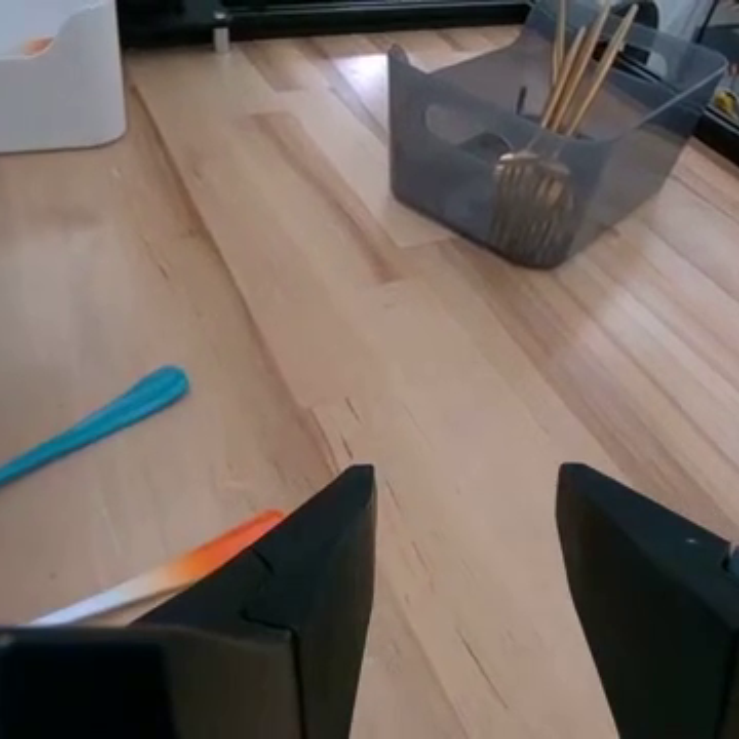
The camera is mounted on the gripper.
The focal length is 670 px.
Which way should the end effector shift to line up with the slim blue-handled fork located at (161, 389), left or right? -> left
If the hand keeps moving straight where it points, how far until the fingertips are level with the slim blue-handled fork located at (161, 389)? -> 15.8 centimeters
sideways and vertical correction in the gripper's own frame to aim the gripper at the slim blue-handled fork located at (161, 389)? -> left: 11.5 centimeters and down: 4.7 centimeters
